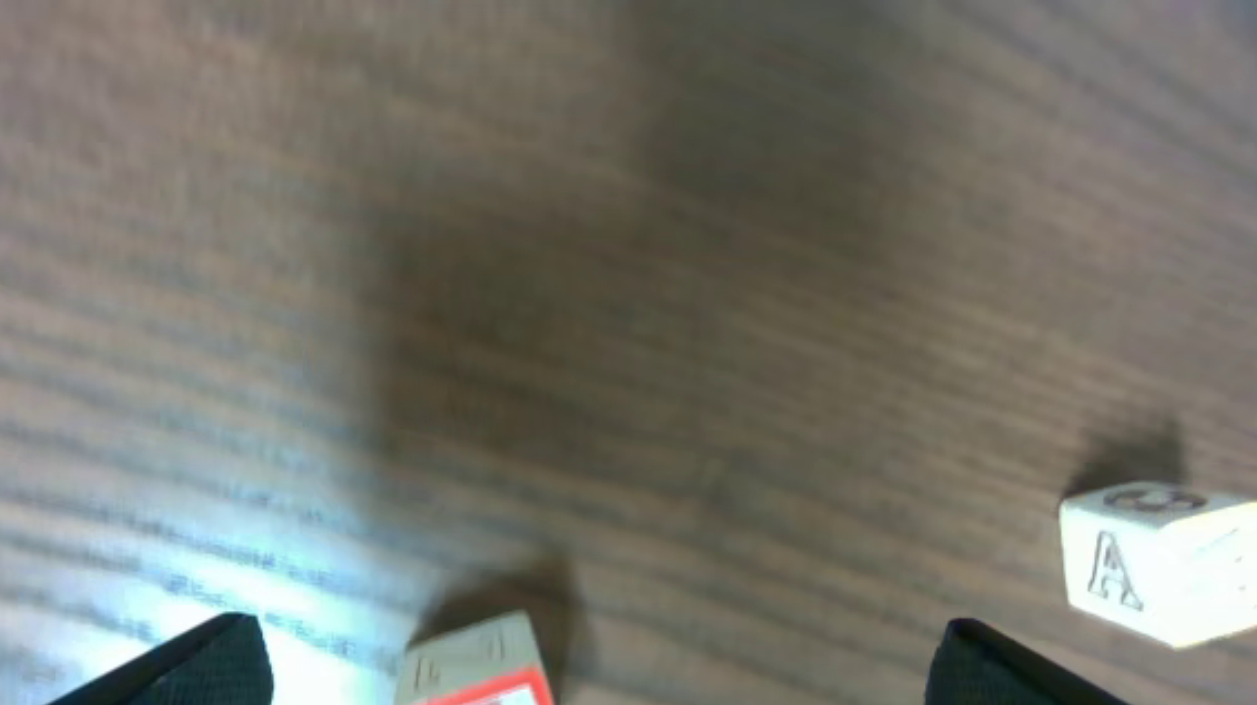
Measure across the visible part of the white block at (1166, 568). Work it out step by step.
Physical size ~ 4.2 cm
Opposite edges: (1166, 483), (1166, 646)
Apparent size = 646 - 483 = 163 px
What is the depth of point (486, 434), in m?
0.165
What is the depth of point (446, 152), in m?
0.160
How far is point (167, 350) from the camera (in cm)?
15.1
